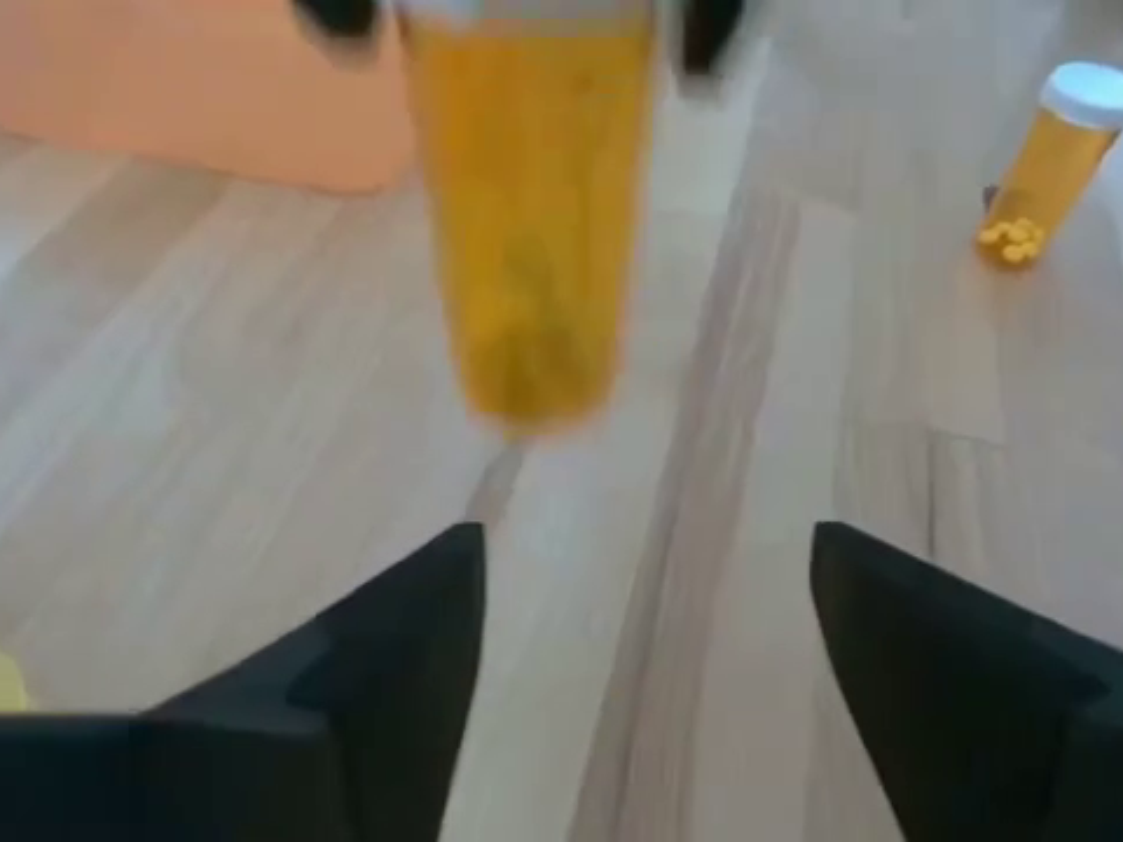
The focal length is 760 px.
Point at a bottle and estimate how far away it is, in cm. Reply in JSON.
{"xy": [1089, 94], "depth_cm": 22.1}
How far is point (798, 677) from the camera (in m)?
0.175
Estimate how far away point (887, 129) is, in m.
0.320
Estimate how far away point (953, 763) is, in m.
0.073
